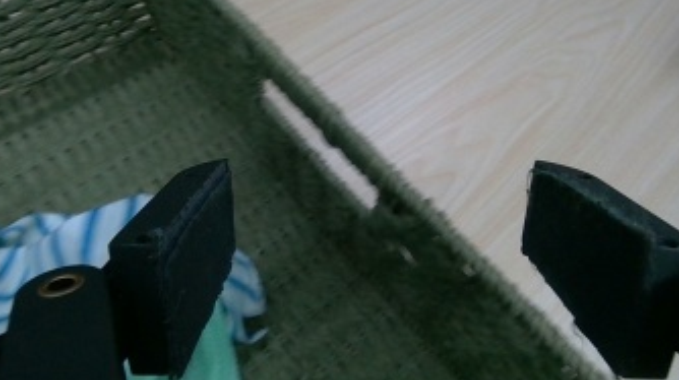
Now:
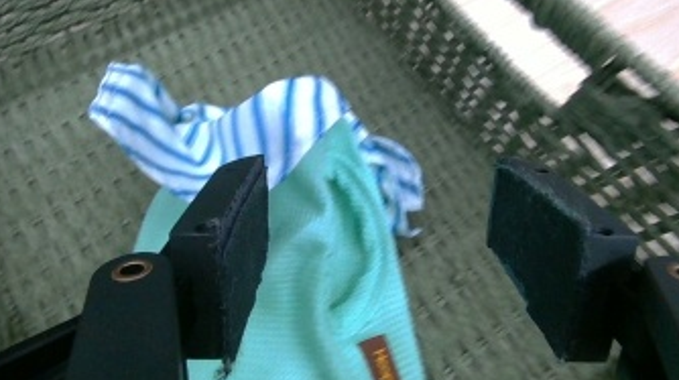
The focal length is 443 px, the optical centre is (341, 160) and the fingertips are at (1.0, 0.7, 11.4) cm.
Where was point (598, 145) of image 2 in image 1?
[407, 249]
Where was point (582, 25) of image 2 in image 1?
[358, 153]
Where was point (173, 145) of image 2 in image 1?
out of view
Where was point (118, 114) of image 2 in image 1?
out of view
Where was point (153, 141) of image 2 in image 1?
out of view
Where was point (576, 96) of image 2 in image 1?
[375, 209]
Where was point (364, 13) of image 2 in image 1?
[220, 101]
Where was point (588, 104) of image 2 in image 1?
[383, 219]
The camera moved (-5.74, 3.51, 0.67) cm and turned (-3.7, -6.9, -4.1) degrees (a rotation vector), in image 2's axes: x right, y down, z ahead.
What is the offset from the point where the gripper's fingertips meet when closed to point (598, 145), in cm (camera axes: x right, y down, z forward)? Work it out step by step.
Same point in image 1: (407, 249)
Lens distortion: small
Without the rotation = (407, 249) rotated by (3.7, 6.9, 4.1) degrees = (456, 228)
Disparity in x = 456 − 598 = -142 px
Pixels from centre = 456 − 341 = 115 px
Depth = (focal length × move right − pixels from centre × move ahead) / disparity = (443 × (-5.74) − 115 × 0.67) / (-142) = (-2542.82 − 77.05) / (-142) = -2619.87 / (-142) = 18.4 cm
Right of the camera = (x − centre x) × depth / focal length = (598 − 341) × 18.4 / 443 = 10.7 cm
Down from the camera = (y − centre y) × depth / focal length = (145 − 160) × 18.4 / 443 = -0.6 cm
From the fingertips = (right, down, depth) − fingertips = (10.7, -0.6, 18.4) − (1.0, 0.7, 11.4) = (9.7, -1.3, 7.0) cm
Between the fingers? no
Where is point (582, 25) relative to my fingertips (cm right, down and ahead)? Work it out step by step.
Same point in image 1: (358, 153)
Lens distortion: small
Without the rotation = (358, 153) rotated by (3.7, 6.9, 4.1) degrees = (414, 127)
Disparity in x = 414 − 582 = -168 px
Pixels from centre = 414 − 341 = 73 px
Depth = (focal length × move right − pixels from centre × move ahead) / disparity = (443 × (-5.74) − 73 × 0.67) / (-168) = (-2542.82 − 48.91) / (-168) = -2591.73 / (-168) = 15.4 cm
Right of the camera = (x − centre x) × depth / focal length = (582 − 341) × 15.4 / 443 = 8.4 cm
Down from the camera = (y − centre y) × depth / focal length = (25 − 160) × 15.4 / 443 = -4.7 cm
From the fingertips = (right, down, depth) − fingertips = (8.4, -4.7, 15.4) − (1.0, 0.7, 11.4) = (7.4, -5.4, 4.0) cm
Between the fingers? no
